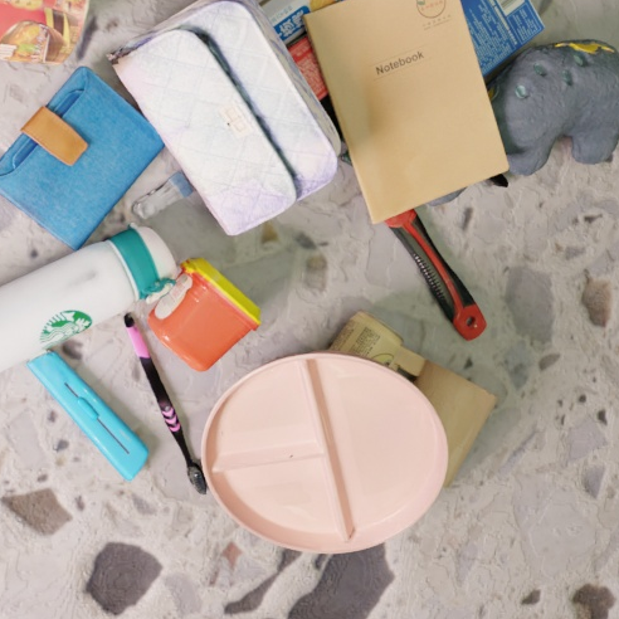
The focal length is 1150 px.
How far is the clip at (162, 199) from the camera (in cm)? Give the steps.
Edges: (133, 216), (188, 180)
Real size ≈ 6.0 cm
Size in pixels = √((188 - 133)² + (216 - 180)²) = 66 px
Distance from the camera = focal length · real size / size in pixels = 1150 · 6.0 / 66 = 104.5 cm
